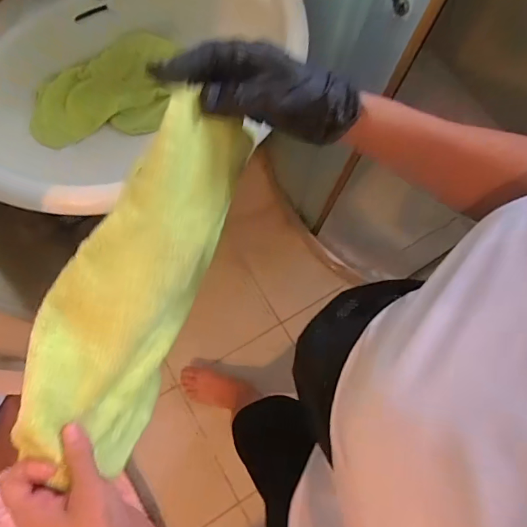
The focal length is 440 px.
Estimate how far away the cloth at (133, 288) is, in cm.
36.2
